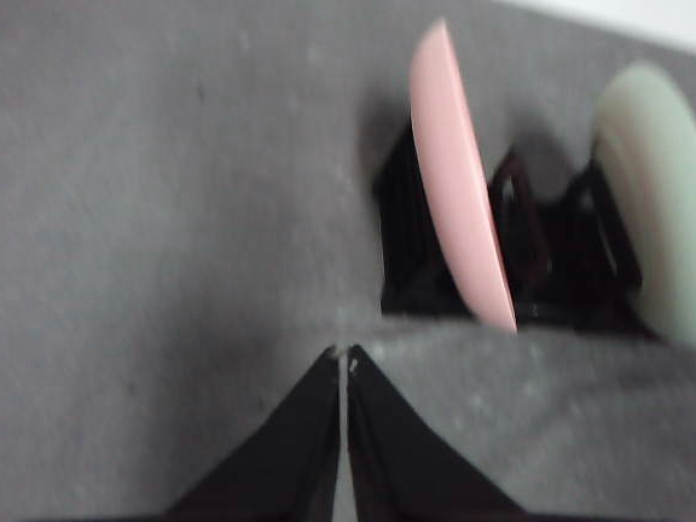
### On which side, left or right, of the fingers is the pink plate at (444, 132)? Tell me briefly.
From what I can see, right.

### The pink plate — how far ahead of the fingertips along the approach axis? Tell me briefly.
180 millimeters in the pointing direction.

